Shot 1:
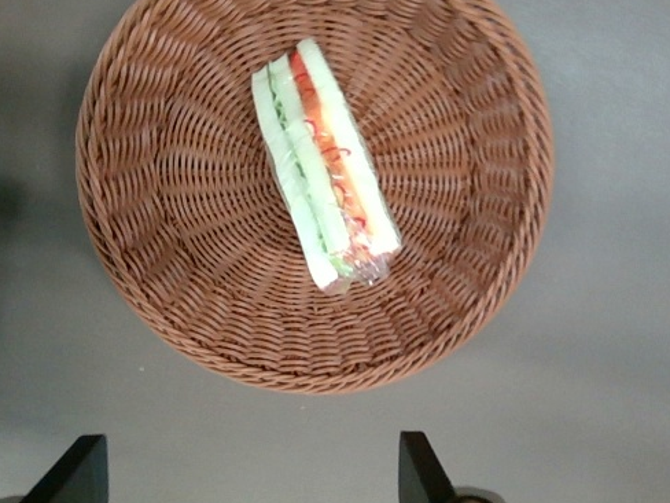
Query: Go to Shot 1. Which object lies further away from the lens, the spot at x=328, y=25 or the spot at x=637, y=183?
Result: the spot at x=637, y=183
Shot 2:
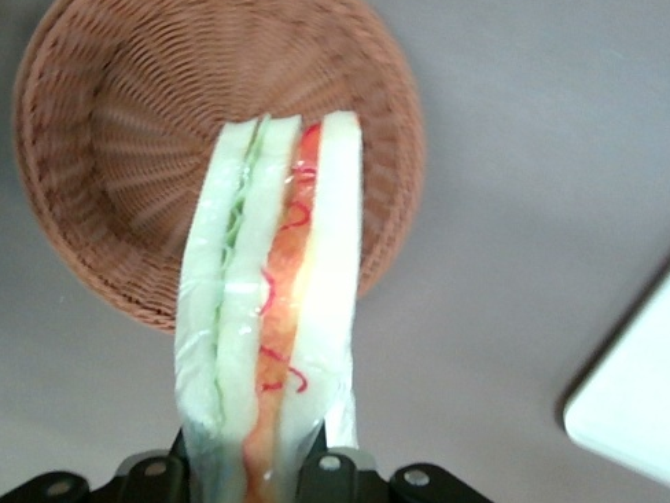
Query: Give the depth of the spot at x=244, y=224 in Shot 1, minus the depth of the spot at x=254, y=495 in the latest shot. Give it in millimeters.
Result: 245 mm
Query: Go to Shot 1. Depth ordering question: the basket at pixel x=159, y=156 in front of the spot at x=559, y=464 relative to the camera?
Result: yes
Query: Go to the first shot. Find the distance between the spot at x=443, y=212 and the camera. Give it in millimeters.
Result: around 376 mm
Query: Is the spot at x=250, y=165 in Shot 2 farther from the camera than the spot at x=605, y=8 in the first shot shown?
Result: no
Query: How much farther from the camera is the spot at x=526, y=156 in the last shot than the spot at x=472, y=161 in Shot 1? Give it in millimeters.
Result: 59 mm
